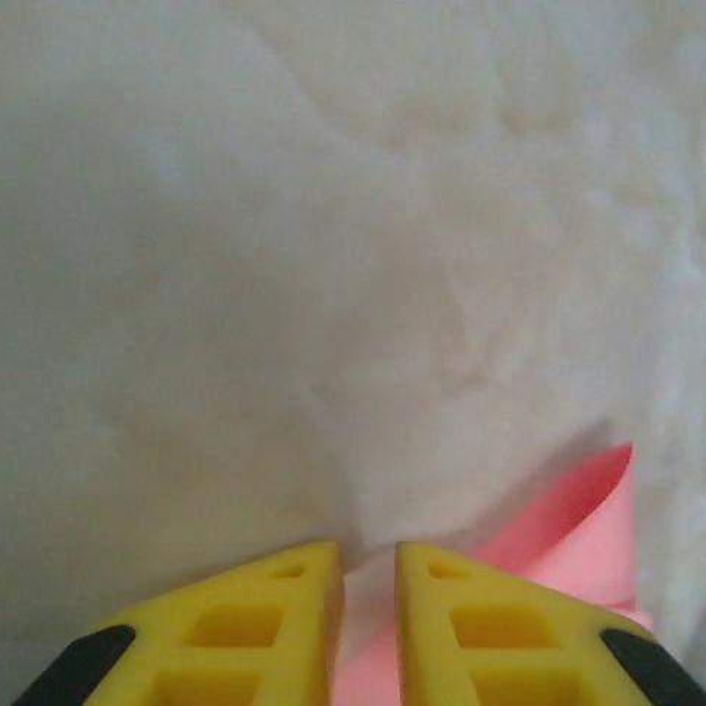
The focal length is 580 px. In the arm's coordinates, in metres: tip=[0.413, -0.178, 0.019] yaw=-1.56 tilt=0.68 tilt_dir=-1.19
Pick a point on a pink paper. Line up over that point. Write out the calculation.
Pink paper: pixel (568, 543)
Where the gripper would land: (352, 559)
Gap right in the picture ≈ 0.058 m
Gap up in the picture ≈ -0.016 m (measured parallel to the ground, though from here the point appears above the landing spot)
Picture right, in the arm's axes = (cos(yaw), sin(yaw)) = (cos(-1.56), sin(-1.56)) = (0.011, -1.000)
Picture up, in the arm's axes = (-sin(yaw), cos(yaw)) = (1.000, 0.011)
Move = gap right * picture right + gap up * picture up = 0.058 * (0.011, -1.000) + (-0.016) * (1.000, 0.011) = (-0.015, -0.058) m
New position = tip + move = (0.413, -0.178) + (-0.015, -0.058) = (0.398, -0.236) m
Length of the move = sqrt((-0.015)^2 + (-0.058)^2) = 0.060 m
Lined up before the move (within 0.02 m)? 0.060 >= 0.02, so no
